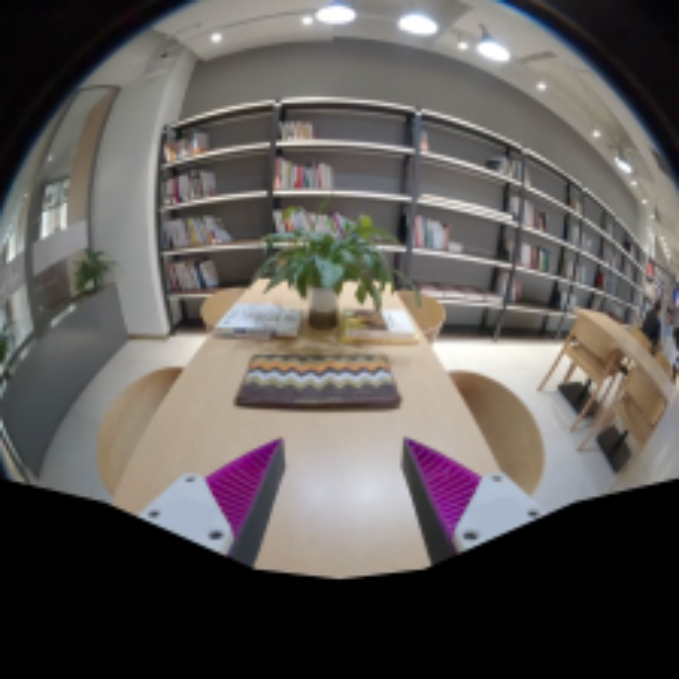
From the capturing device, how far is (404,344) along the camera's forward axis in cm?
77.1

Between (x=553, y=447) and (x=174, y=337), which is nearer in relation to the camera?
(x=553, y=447)

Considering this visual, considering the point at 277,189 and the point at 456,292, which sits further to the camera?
the point at 456,292

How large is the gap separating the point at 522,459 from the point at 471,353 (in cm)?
195.4

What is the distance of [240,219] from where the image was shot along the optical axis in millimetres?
2053

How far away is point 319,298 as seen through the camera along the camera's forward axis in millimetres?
788

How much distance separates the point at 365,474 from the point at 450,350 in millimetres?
2107

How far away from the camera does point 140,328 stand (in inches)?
83.42

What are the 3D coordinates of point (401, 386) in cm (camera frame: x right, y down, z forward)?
(14.2, 11.0, 59.6)

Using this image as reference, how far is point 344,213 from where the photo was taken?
209.4cm

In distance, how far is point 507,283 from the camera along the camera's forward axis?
7.068 feet

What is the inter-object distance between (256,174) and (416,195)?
4.371 ft

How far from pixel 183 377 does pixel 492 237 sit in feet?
8.918

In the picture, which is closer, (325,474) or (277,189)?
(325,474)

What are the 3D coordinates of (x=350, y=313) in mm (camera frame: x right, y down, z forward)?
(32, -80, 846)

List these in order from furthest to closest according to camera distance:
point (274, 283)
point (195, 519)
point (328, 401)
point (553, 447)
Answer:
1. point (553, 447)
2. point (274, 283)
3. point (328, 401)
4. point (195, 519)

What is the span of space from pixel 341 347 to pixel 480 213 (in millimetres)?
1944

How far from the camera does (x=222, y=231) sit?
2000mm

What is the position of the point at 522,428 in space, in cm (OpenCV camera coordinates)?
(44.7, 22.1, 50.5)

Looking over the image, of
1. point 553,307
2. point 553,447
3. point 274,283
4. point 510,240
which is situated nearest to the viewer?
point 274,283

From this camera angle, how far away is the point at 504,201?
1.949 meters

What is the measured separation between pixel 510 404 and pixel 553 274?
2696mm

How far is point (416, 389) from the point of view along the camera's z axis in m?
0.588
